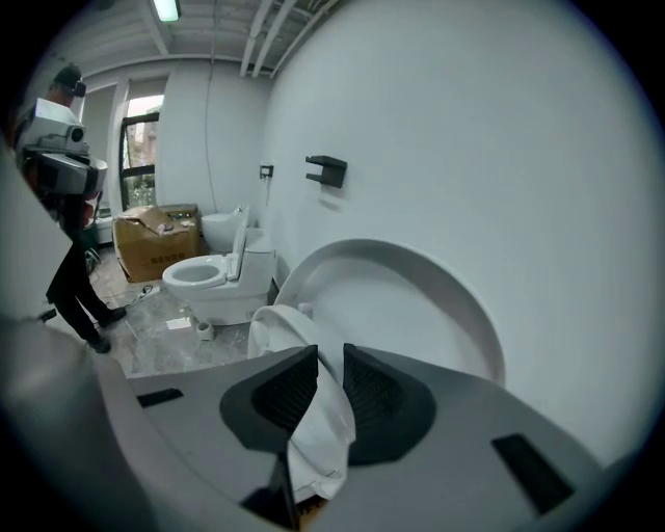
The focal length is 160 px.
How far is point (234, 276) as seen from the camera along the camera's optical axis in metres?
0.86

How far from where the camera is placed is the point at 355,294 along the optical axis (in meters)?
0.21

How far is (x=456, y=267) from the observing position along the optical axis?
26.6 cm

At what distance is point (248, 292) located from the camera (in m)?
0.94

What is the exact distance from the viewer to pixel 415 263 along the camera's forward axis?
130mm

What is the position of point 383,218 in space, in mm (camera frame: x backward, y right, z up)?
(-411, 143, 138)

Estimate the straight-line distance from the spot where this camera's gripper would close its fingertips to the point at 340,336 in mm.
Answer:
135

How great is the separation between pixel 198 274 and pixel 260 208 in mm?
1192

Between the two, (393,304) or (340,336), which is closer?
(393,304)

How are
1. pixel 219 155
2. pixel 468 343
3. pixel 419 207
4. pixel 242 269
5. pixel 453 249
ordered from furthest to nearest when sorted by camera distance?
pixel 219 155 > pixel 242 269 > pixel 419 207 > pixel 453 249 > pixel 468 343

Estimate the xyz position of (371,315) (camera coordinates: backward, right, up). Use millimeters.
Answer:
(-190, 50, -59)

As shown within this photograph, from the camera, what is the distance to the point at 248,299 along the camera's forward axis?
3.342ft

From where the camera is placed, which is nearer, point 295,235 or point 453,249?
point 453,249

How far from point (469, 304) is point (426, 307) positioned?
0.137 ft

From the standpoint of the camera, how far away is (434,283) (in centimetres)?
12.2

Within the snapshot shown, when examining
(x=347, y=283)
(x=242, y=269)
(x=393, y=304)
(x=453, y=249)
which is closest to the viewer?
(x=393, y=304)

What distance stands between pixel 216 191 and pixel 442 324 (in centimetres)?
274.3

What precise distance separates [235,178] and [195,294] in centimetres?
193.9

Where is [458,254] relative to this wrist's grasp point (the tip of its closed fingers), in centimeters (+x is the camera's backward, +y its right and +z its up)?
(-15.4, 25.7, 8.2)

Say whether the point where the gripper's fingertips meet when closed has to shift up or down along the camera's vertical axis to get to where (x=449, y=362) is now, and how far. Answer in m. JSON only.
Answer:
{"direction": "down", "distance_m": 0.037}

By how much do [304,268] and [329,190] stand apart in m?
0.49

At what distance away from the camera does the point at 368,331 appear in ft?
0.64

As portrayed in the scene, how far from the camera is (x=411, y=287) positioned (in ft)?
0.48

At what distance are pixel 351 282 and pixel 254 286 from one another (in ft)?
2.92

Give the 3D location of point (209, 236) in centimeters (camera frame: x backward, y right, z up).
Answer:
(-164.1, -151.8, 40.3)

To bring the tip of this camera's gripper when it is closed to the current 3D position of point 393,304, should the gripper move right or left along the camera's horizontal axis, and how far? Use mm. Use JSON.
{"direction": "right", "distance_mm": 75}

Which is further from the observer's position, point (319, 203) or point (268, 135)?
point (268, 135)
